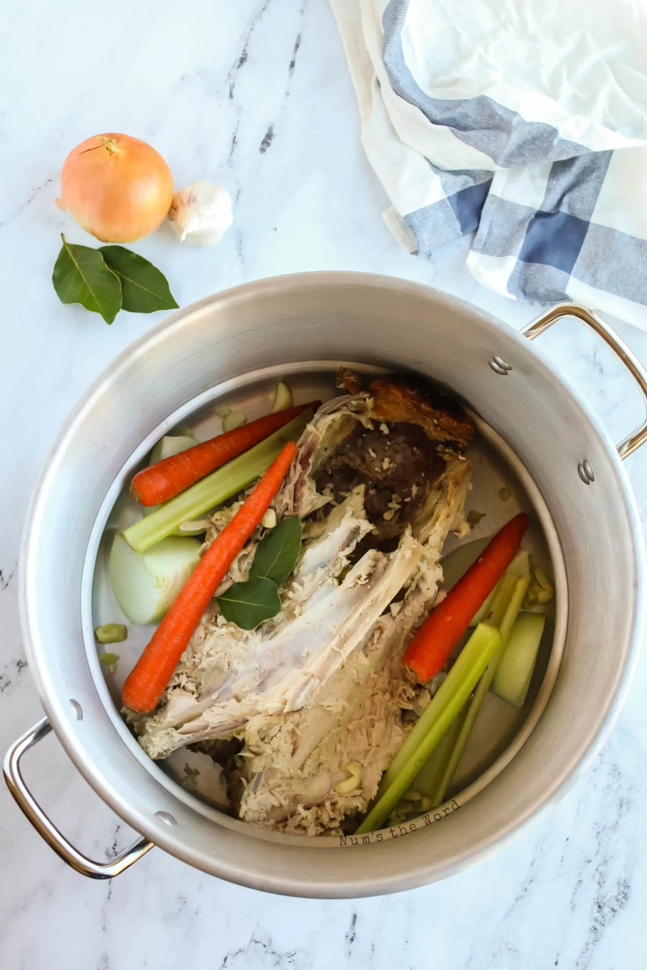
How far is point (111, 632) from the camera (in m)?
0.741
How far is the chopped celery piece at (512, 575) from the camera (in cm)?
75.9
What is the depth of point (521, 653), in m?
0.741
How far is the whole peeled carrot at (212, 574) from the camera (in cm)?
71.9
